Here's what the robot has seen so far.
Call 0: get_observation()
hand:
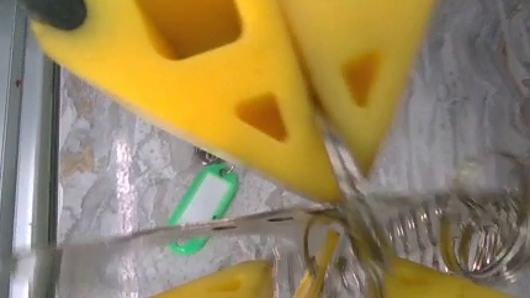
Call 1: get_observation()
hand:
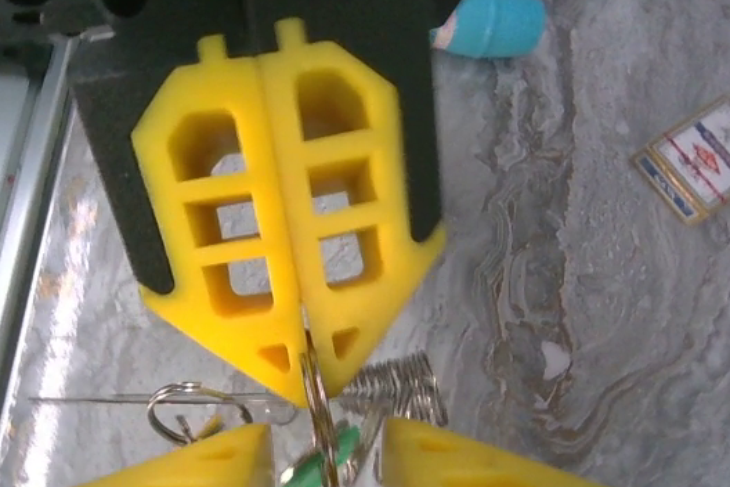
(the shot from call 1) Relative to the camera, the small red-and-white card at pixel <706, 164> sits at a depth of 35 cm.
